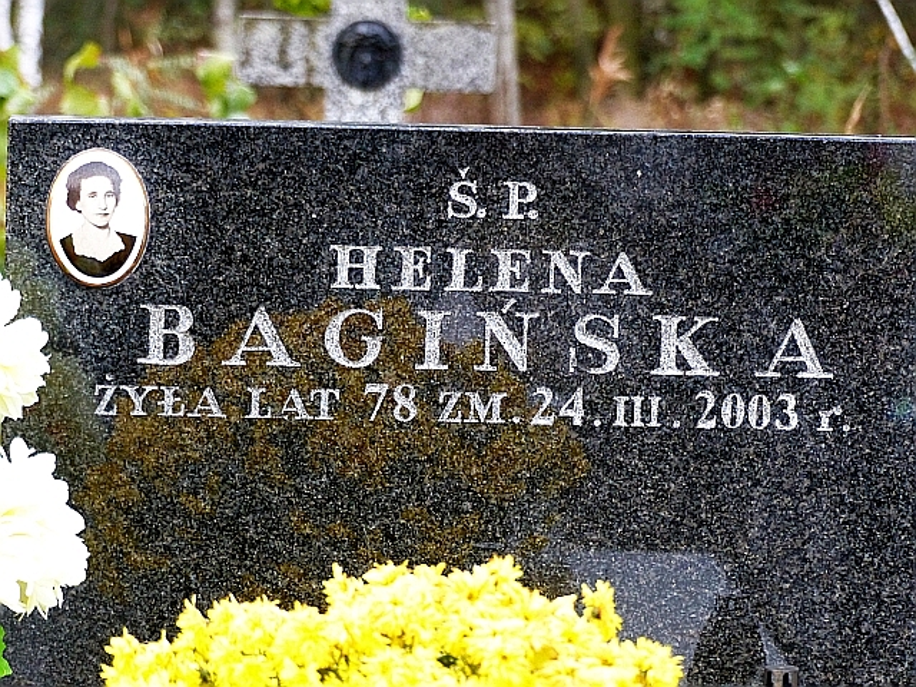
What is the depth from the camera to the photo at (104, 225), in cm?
439.0
